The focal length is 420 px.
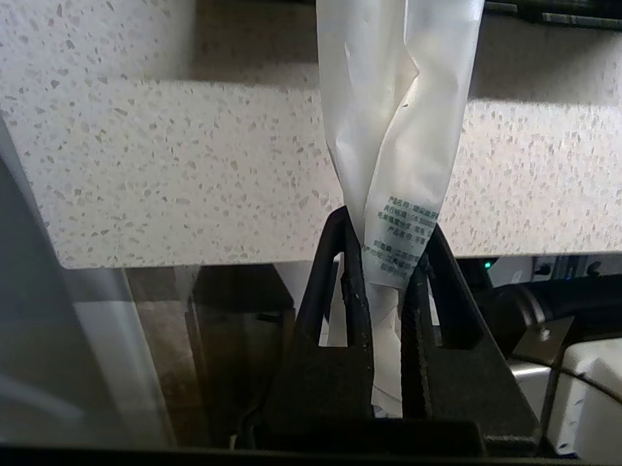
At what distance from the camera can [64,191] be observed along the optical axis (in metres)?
0.23

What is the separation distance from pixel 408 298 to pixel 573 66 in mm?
189

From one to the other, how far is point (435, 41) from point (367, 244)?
4.9 cm

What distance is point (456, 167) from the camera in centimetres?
23.8

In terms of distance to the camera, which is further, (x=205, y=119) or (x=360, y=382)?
(x=205, y=119)

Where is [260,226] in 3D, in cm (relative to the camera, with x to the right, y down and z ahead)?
(-2.9, -0.4, 25.3)

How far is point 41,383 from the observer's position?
1186mm

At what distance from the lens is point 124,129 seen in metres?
0.22

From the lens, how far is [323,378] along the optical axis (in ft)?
0.25

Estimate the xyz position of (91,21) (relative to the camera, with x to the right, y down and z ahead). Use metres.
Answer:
(-0.094, -0.092, 0.191)

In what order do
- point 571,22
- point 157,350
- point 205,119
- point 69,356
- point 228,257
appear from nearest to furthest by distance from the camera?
point 571,22 < point 205,119 < point 228,257 < point 157,350 < point 69,356

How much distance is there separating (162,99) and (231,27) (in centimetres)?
4.8

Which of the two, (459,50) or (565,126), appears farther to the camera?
(565,126)

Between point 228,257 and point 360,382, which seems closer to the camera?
point 360,382

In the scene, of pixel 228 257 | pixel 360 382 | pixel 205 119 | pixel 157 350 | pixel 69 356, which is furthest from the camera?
pixel 69 356

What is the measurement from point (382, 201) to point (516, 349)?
1.162 ft

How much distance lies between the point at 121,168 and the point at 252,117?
7.4 cm

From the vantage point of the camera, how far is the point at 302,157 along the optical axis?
0.23 metres

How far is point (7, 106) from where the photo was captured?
0.686ft

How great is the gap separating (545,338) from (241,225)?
1.057 feet

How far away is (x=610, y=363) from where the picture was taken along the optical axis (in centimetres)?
35.6

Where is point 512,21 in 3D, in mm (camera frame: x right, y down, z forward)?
(97, -103, 198)

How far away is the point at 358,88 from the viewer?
4.03 inches
